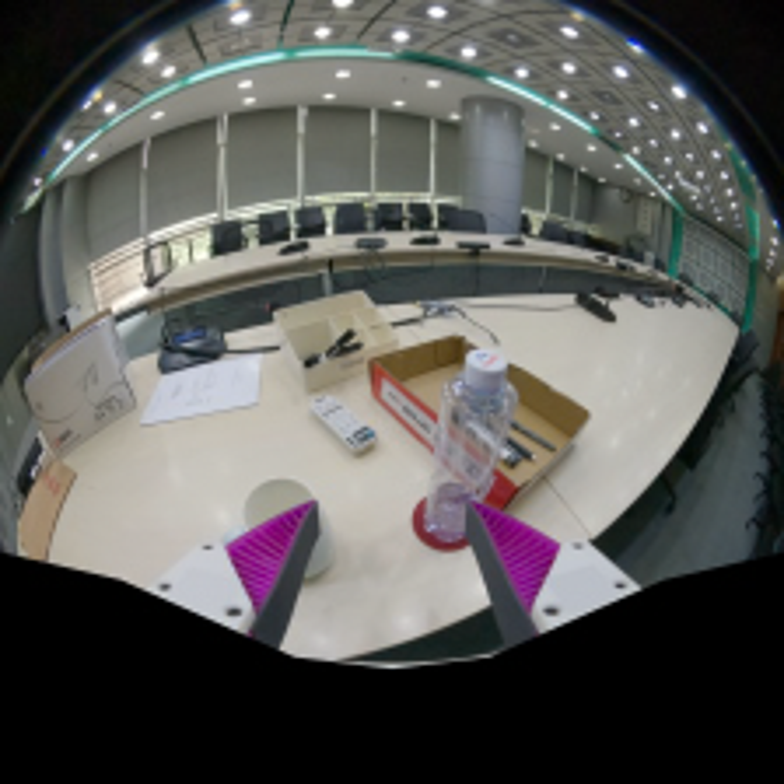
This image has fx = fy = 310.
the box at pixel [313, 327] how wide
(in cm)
21.7
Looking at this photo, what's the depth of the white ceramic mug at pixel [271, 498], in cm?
27.5
